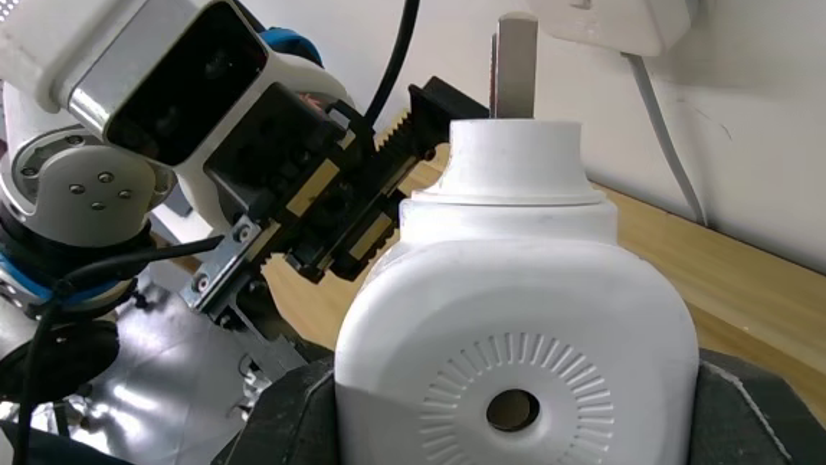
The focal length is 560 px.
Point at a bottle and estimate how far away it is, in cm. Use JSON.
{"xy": [515, 356], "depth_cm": 8.5}
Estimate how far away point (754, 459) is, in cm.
7.0
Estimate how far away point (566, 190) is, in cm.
8.7
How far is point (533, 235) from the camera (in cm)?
8.5
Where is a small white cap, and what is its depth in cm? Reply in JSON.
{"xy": [507, 161], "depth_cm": 8.5}
